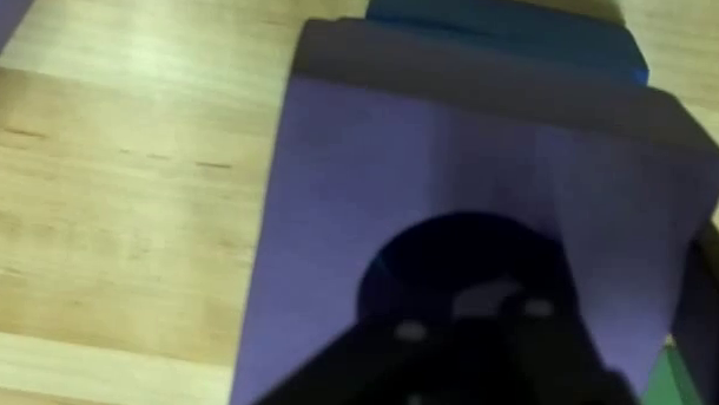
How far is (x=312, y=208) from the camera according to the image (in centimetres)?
14.9

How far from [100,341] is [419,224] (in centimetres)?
21.1

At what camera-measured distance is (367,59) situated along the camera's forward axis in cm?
15.2

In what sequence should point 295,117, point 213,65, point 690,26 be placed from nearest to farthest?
point 295,117
point 690,26
point 213,65

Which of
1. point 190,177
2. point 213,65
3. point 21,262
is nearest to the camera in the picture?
point 213,65

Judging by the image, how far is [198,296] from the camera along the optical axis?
311 mm

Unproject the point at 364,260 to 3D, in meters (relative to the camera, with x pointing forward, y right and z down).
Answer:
(0.153, 0.001, 0.010)

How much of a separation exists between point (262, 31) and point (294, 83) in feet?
0.41

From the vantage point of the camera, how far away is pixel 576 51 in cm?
22.1

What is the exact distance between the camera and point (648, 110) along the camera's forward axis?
0.506ft

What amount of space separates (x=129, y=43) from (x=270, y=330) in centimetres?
13.8

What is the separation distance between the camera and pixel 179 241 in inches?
11.84

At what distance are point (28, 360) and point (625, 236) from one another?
25.7 cm

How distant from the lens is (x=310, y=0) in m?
0.25

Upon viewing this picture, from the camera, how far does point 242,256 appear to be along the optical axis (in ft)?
0.98

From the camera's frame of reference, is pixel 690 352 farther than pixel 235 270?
No

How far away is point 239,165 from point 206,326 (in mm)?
67

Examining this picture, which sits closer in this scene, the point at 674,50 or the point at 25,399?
the point at 674,50

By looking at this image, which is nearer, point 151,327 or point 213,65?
point 213,65

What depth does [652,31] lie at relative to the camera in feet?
0.80

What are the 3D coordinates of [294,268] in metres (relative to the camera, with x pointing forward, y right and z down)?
(0.155, -0.011, 0.012)

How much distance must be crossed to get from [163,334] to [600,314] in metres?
0.20

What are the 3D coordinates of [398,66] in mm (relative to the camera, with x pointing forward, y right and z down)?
(151, 7, -24)
